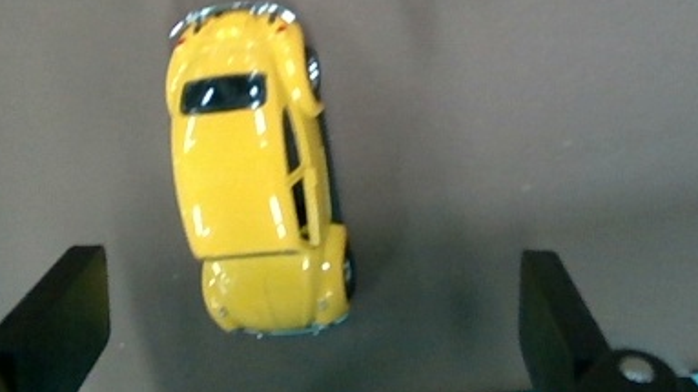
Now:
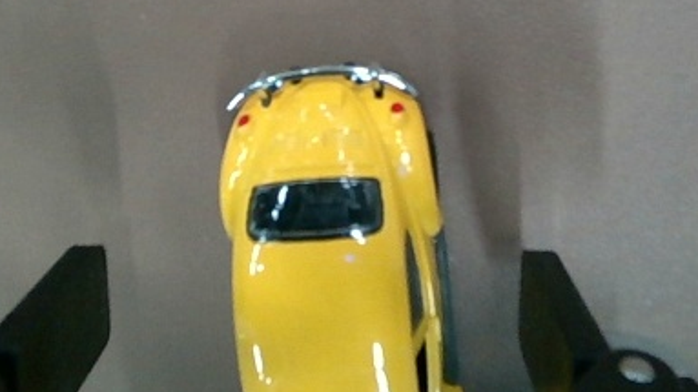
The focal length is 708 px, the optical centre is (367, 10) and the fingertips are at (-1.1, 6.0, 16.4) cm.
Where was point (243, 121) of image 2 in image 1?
[181, 42]
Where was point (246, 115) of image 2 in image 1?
[184, 38]
